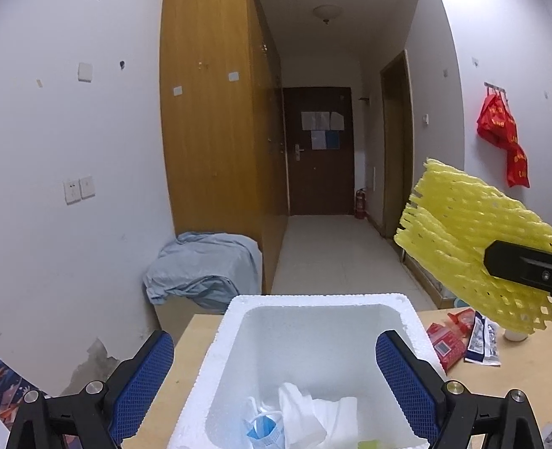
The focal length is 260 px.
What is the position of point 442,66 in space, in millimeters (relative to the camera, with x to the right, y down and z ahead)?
(1112, -1127, 1249)

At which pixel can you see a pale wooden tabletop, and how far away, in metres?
(197,354), 0.380 metres

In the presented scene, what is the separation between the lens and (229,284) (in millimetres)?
1184

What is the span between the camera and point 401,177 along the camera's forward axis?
8.688ft

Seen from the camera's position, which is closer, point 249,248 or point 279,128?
point 249,248

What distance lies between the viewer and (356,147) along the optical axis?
148.01 inches

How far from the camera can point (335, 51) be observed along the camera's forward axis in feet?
10.27

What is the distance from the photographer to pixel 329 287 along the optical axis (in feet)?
6.55

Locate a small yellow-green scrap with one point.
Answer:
(369, 446)

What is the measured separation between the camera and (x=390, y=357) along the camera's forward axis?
90 mm

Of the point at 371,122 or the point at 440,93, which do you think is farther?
the point at 371,122

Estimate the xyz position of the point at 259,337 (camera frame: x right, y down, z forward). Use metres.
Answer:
(-0.016, 0.111, 0.237)

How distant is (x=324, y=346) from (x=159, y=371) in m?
0.19

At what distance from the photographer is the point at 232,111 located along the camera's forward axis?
1415 millimetres

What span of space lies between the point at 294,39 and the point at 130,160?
2.82 metres

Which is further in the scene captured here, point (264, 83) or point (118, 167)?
point (264, 83)

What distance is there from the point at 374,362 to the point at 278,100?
11.135ft

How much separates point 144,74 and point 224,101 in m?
0.53

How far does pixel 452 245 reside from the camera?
10.8cm
